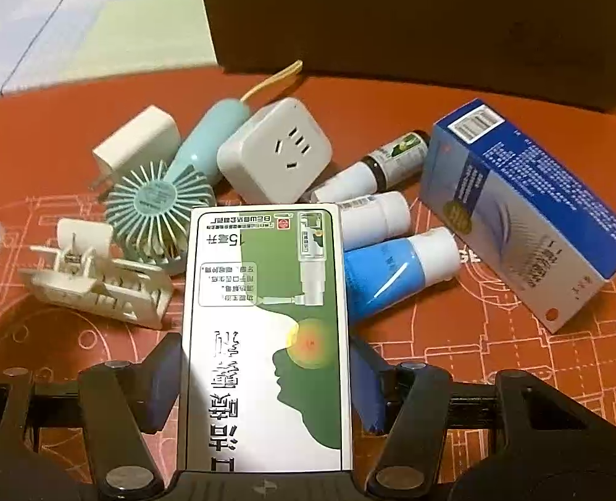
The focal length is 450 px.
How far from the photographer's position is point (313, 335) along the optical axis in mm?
131

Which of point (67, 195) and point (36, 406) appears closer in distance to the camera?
point (36, 406)

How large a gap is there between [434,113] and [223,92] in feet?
0.523

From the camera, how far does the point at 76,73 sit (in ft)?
1.167

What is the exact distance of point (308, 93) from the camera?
33.1 cm

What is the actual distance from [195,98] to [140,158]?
99 mm

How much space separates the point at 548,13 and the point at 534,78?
0.060m

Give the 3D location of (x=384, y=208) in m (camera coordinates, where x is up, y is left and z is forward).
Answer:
(0.022, -0.041, 0.244)

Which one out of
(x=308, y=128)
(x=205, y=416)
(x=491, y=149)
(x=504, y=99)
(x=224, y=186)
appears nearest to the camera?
(x=205, y=416)

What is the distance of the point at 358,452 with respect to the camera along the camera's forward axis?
18.4 cm

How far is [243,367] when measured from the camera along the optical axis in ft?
0.417

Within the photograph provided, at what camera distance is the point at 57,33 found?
1.291 ft

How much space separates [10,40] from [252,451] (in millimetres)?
511

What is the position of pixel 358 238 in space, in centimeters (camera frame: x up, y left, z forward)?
(0.6, -2.7, 24.0)

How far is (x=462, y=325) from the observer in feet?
0.768

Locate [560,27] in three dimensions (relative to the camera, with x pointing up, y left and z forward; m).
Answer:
(0.153, -0.182, 0.262)

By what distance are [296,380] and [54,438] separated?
150mm

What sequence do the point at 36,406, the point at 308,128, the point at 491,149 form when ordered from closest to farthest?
the point at 36,406 → the point at 491,149 → the point at 308,128

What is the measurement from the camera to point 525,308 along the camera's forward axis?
0.237m

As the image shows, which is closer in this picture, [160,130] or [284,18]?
[160,130]

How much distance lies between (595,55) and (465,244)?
0.188 m

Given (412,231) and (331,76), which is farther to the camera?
(331,76)

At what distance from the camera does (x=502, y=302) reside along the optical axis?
24.0 cm
